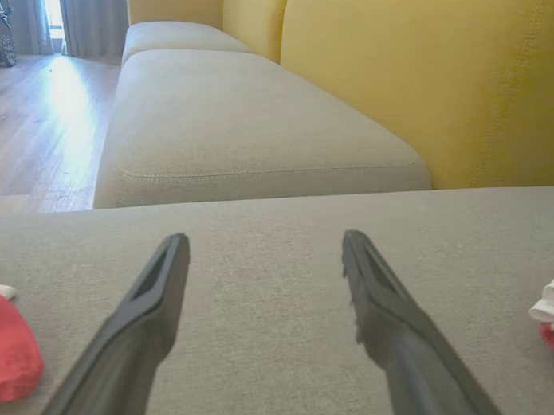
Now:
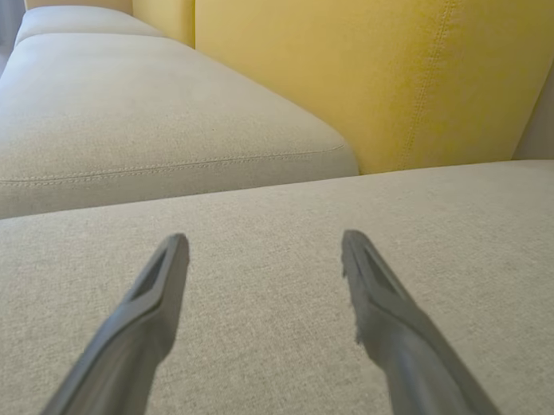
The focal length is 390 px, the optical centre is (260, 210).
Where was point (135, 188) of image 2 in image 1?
[235, 189]
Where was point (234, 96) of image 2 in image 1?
[319, 113]
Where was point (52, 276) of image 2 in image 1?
[193, 246]
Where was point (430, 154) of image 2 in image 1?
[503, 174]
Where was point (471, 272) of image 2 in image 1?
[519, 274]
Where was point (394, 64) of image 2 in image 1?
[472, 89]
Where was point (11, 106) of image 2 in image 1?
[134, 115]
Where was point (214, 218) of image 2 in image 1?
[306, 216]
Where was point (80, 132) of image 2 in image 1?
[192, 140]
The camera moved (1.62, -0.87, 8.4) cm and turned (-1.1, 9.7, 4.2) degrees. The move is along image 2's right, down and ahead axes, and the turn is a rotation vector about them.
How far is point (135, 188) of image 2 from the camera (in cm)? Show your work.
Match in image 1: (235, 189)
Lens distortion: small
Without the rotation = (235, 189) rotated by (1.1, -9.7, -4.2) degrees = (165, 185)
Shift in x = 165 - 135 = 30 px
Pixels from centre = 165 - 260 = -95 px
Depth = (focal length × move right - pixels from centre × move ahead) / shift = (390 × 1.62 - (-95) × 8.4) / 30 = (631.8 - (-798)) / 30 = 1429.8 / 30 = 47.7 cm
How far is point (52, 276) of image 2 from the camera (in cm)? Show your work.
Match in image 1: (193, 246)
Lens distortion: small
Without the rotation = (193, 246) rotated by (1.1, -9.7, -4.2) degrees = (125, 247)
Shift in x = 125 - 52 = 73 px
Pixels from centre = 125 - 260 = -135 px
Depth = (focal length × move right - pixels from centre × move ahead) / shift = (390 × 1.62 - (-135) × 8.4) / 73 = (631.8 - (-1134)) / 73 = 1765.8 / 73 = 24.2 cm
